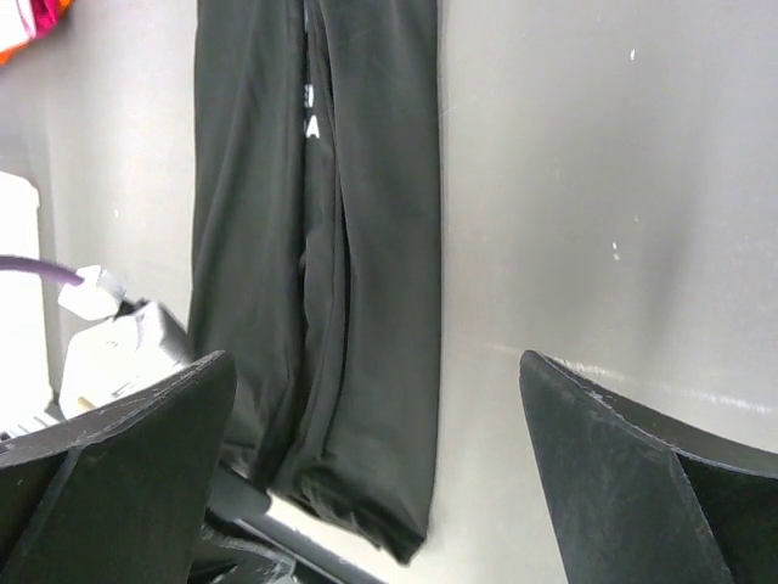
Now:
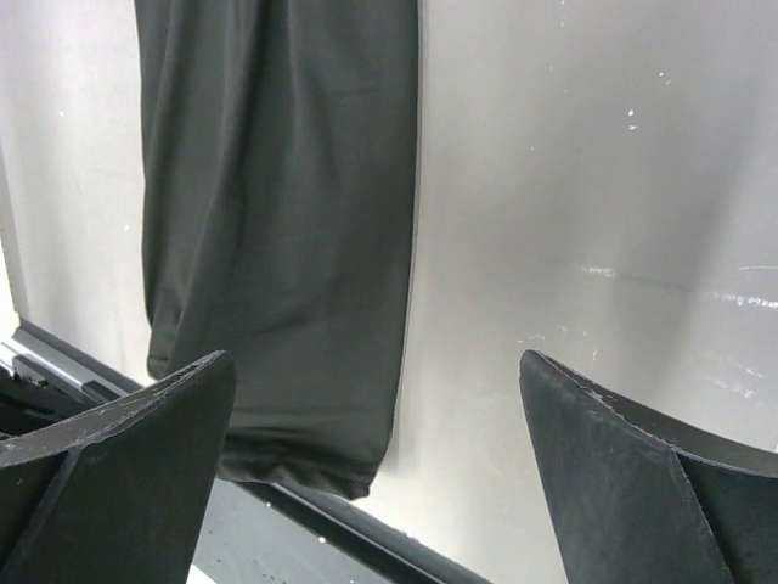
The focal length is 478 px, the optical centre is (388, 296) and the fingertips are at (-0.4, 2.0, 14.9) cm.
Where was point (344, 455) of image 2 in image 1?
[397, 518]
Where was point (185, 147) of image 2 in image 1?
[233, 249]
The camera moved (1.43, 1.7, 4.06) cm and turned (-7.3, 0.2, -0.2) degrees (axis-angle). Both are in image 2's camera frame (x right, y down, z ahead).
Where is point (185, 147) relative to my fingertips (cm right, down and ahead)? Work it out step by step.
Same point in image 1: (233, 249)
Lens distortion: small
With the camera's turn undone = (233, 249) rotated by (7.3, -0.2, 0.2) degrees = (228, 186)
Parallax in x = 228 - 185 = 43 px
Pixels from centre = 228 - 388 = -160 px
Depth = (focal length * move right - pixels from centre * move ahead) / parallax = (478 * 1.43 - (-160) * 4.06) / 43 = (683.54 - (-649.6)) / 43 = 1333.14 / 43 = 31.0 cm
Right of the camera: about -13.3 cm
Down from the camera: about -9.7 cm
Offset = (right, down, depth) - fingertips = (-13.3, -9.7, 31.0) - (-0.4, 2.0, 14.9) = (-12.9, -11.7, 16.1) cm
Between the fingers? no
